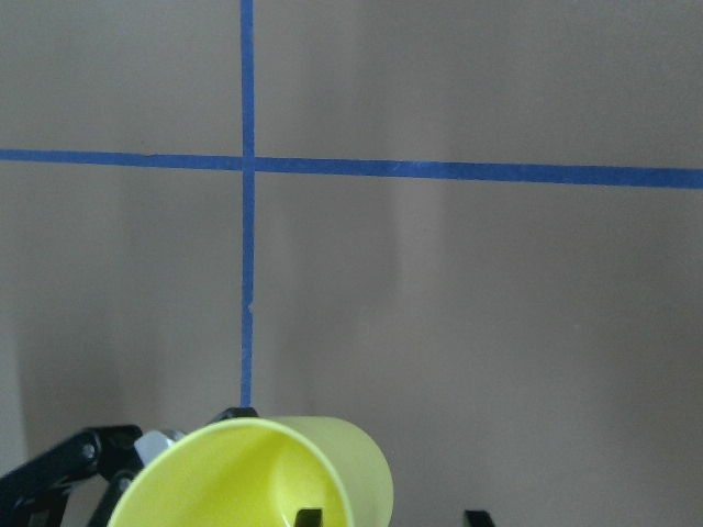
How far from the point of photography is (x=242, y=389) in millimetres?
389

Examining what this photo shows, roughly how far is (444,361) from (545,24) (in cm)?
20.4

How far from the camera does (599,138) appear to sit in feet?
0.892

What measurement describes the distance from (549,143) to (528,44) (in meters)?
0.055

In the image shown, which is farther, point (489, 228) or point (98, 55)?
point (98, 55)

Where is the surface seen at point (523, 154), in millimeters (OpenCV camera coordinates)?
(97, -61, 288)

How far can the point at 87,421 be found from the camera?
0.461 meters

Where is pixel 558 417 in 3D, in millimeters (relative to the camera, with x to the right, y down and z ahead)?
(123, 93, 300)

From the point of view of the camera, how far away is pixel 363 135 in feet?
1.062

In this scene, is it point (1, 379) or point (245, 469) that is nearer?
point (245, 469)

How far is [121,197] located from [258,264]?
13.7 centimetres

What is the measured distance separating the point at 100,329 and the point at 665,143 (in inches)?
17.22

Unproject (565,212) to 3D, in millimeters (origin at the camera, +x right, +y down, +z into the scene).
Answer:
(119, -28, 284)

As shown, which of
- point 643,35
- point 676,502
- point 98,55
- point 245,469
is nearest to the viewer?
point 245,469

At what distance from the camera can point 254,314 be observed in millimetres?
377

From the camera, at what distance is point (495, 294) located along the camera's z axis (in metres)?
0.305

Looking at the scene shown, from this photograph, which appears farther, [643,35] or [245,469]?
[643,35]

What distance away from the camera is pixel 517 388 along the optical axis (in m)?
0.308

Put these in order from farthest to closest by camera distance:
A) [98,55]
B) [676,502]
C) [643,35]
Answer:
[98,55] → [676,502] → [643,35]

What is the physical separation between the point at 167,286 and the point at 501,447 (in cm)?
27.4

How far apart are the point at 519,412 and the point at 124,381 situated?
1.062 ft

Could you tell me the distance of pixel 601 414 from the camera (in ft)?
0.954

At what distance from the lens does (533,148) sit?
285mm
